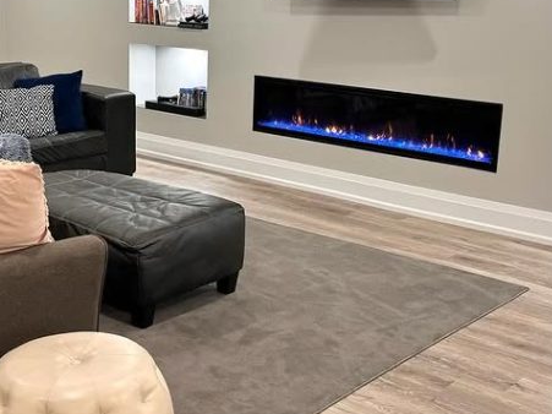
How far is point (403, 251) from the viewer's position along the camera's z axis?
4970mm

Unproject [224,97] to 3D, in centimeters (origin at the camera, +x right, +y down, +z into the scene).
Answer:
(-40, -84, 665)

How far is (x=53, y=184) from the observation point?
430 cm

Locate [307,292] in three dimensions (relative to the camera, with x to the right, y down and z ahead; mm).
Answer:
(149, 406, 4245)

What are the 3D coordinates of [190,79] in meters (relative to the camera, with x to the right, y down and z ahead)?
(-0.72, -1.07, 7.20)

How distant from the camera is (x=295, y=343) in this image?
3683mm

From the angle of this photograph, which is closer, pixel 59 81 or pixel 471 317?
pixel 471 317

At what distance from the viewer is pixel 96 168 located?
5716 mm

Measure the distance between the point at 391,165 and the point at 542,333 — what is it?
2.16m

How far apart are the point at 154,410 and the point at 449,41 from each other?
12.3ft

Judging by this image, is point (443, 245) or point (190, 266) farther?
point (443, 245)

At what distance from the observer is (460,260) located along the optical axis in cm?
488

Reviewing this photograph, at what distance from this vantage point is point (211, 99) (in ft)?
22.1

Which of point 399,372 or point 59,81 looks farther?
point 59,81

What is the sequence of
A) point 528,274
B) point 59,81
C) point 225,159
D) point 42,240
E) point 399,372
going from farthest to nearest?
point 225,159 > point 59,81 > point 528,274 > point 399,372 > point 42,240

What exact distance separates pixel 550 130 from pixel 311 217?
151 centimetres

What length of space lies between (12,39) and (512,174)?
4972 millimetres

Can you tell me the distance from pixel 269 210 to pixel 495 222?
1401 millimetres

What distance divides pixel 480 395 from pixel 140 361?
1.49m

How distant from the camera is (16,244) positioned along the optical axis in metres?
2.66

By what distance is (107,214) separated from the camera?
385 cm

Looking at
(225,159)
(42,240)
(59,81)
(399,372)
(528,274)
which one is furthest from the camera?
(225,159)

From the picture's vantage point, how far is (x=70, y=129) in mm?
5611
